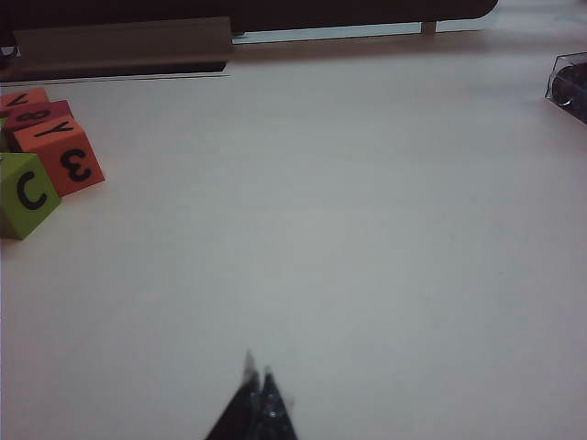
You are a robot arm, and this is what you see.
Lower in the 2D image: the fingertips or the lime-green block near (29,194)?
The fingertips
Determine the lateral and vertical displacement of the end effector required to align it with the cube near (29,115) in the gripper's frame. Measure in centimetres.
25.8 centimeters to the left, 4.4 centimeters down
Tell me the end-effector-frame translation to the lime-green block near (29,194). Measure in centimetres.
21.0 centimeters to the left, 7.6 centimeters down, 22.8 centimeters forward
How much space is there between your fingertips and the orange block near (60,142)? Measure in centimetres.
33.9 centimeters
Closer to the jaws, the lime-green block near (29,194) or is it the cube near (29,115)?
The lime-green block
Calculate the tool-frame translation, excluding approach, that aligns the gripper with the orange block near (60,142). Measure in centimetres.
19.9 centimeters to the left, 4.9 centimeters down
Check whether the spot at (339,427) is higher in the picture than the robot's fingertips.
No
